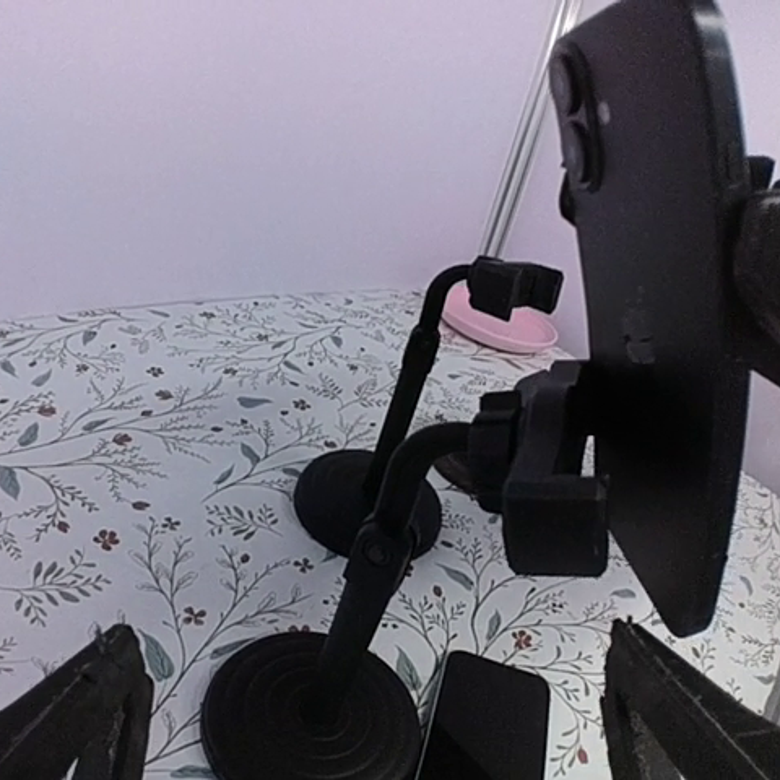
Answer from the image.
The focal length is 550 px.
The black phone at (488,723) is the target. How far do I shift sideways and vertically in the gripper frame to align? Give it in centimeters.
right 6.3 cm / down 19.7 cm
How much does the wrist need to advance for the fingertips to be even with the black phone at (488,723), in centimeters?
9.4 cm
